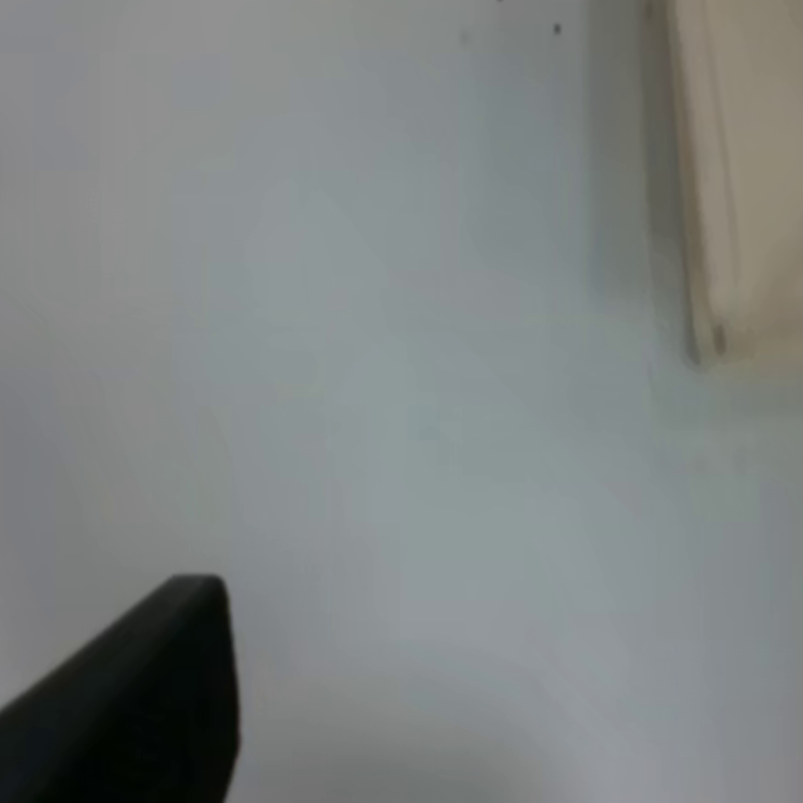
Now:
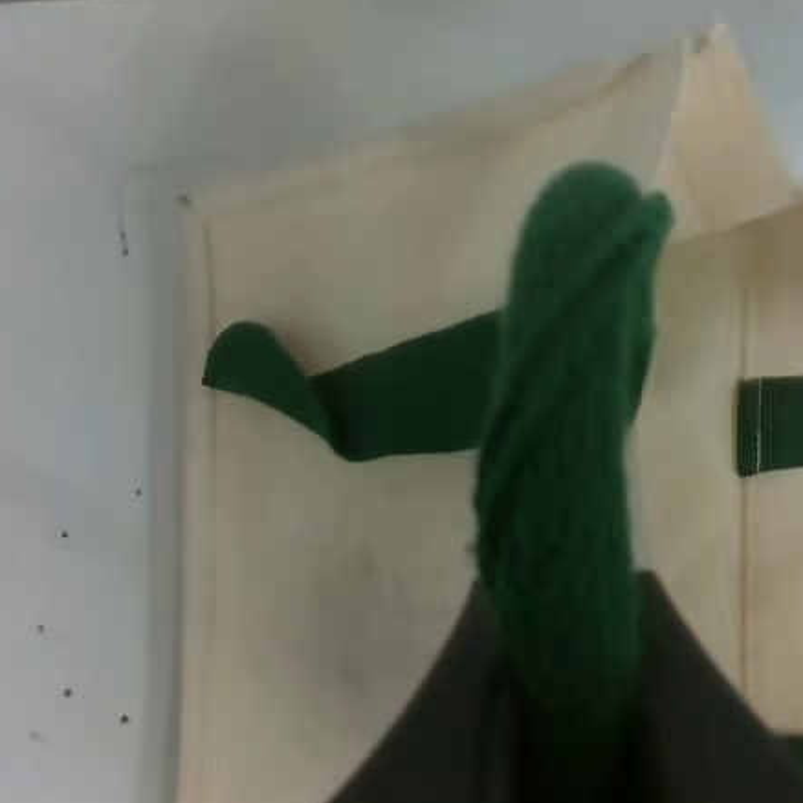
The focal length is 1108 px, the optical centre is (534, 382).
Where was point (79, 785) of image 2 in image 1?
[513, 84]
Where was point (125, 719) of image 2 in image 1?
[560, 22]
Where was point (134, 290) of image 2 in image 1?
out of view
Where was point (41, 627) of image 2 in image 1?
out of view
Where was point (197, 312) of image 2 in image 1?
out of view
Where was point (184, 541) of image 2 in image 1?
out of view
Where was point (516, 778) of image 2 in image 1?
on the gripper
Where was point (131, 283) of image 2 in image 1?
out of view
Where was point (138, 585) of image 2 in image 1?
out of view
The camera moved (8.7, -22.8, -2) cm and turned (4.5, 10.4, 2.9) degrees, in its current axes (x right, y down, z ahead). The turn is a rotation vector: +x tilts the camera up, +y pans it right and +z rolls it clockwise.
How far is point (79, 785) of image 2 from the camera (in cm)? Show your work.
Match in image 1: (513, 84)
Lens distortion: small
With the camera's turn undone = (513, 84) rotated by (-4.5, -10.4, -2.9) degrees = (298, 177)
Parallax in y = 177 - 785 = -608 px
Pixels from centre = 177 - 382 = -205 px
Depth = (focal length * move down - pixels from centre * move ahead) / parallax = (1108 * (-22.8) - (-205) * (-2)) / (-608) = (-25262.4 - 410) / (-608) = -25672.4 / (-608) = 42.2 cm
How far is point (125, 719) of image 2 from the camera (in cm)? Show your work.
Match in image 1: (560, 22)
Lens distortion: small
With the camera's turn undone = (560, 22) rotated by (-4.5, -10.4, -2.9) degrees = (343, 116)
Parallax in y = 116 - 719 = -603 px
Pixels from centre = 116 - 382 = -266 px
Depth = (focal length * move down - pixels from centre * move ahead) / parallax = (1108 * (-22.8) - (-266) * (-2)) / (-603) = (-25262.4 - 532) / (-603) = -25794.4 / (-603) = 42.8 cm
